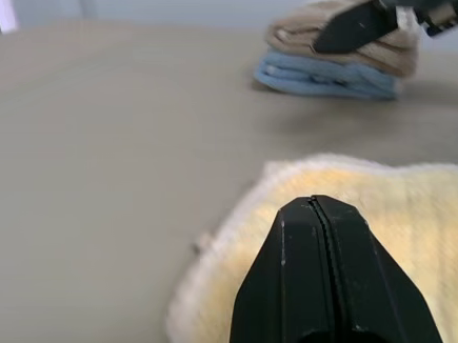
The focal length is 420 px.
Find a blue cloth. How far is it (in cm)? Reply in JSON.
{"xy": [299, 75], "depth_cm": 41.2}
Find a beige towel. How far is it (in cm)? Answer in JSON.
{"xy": [292, 33], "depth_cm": 39.9}
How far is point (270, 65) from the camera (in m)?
0.41
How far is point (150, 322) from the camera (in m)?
0.17
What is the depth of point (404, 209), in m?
0.19
